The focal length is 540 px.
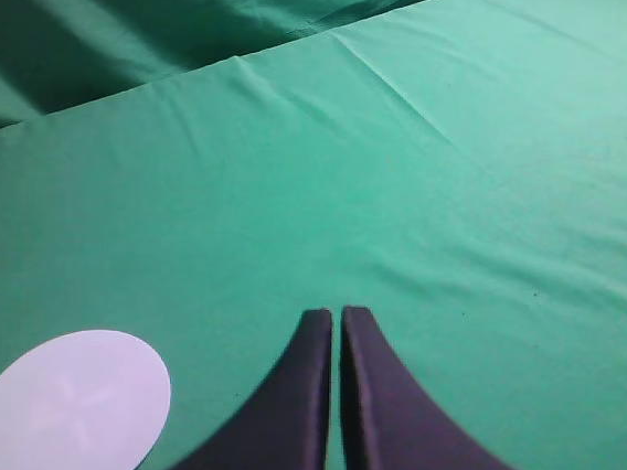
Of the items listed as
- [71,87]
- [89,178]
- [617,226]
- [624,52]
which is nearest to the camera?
[617,226]

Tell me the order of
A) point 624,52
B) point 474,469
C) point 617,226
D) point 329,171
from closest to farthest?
point 474,469 < point 617,226 < point 329,171 < point 624,52

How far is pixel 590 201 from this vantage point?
17.31 inches

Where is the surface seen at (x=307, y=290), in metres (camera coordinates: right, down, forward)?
(-0.005, 0.042, 0.413)

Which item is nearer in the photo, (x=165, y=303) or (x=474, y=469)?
(x=474, y=469)

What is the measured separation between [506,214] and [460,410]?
6.97 inches

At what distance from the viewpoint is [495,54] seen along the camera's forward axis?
624 mm

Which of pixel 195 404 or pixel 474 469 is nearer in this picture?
pixel 474 469

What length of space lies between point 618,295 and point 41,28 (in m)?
0.624

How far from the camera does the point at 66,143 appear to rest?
0.597 metres

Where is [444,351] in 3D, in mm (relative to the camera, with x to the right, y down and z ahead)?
(87, 77, 363)

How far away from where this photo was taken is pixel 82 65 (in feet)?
2.137

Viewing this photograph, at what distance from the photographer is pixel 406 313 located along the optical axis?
1.268 ft

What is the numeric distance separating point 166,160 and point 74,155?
106 millimetres

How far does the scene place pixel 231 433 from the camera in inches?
2.90

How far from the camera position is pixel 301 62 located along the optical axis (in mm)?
667

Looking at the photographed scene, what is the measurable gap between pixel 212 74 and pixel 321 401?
25.23 inches

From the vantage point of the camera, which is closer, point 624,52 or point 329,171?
point 329,171

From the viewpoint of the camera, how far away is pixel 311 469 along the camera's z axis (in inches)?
2.57

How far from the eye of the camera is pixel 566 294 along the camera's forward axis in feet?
1.249

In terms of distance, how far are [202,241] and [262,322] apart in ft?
0.346

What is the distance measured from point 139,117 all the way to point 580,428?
0.522m

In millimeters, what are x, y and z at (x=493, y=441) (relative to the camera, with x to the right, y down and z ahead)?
(104, 119, 319)
